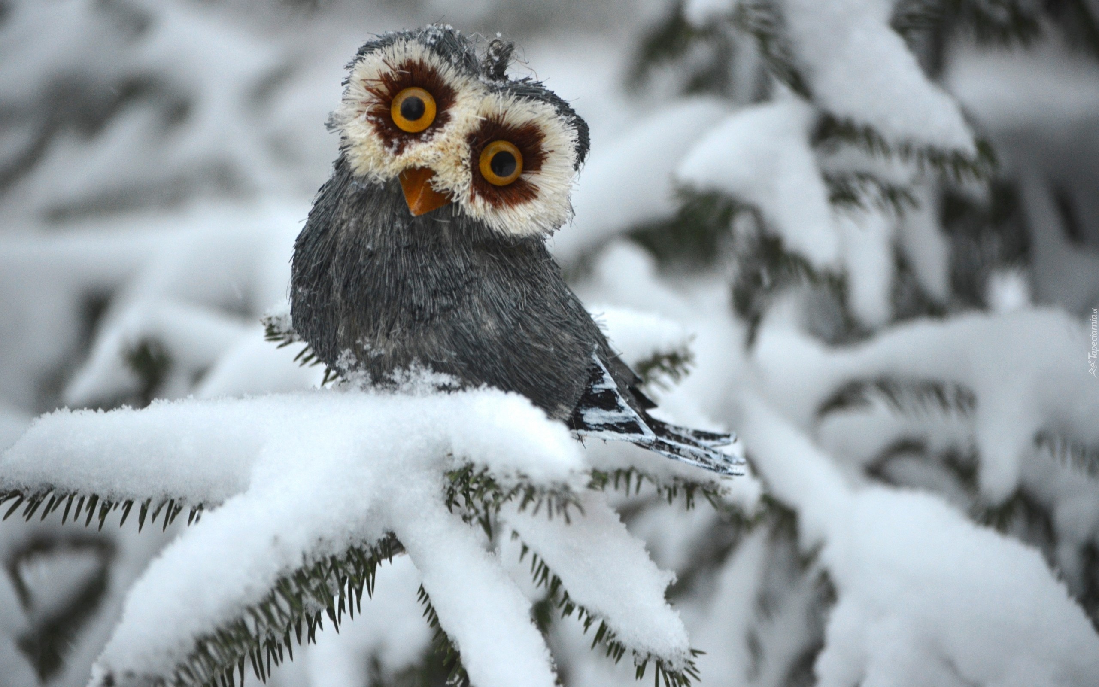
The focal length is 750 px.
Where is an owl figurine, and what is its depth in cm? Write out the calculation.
Pixel: (462, 243)
Opposite edges: (350, 65), (725, 474)
Apparent size = sqrt((725 - 350)^2 + (474 - 65)^2) = 555 px
True size: about 15.5 cm
Depth = focal length * true size / apparent size = 750 * 15.5 / 555 = 20.9 cm
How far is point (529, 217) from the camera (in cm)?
21.0
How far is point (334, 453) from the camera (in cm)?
19.6
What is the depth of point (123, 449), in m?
0.198
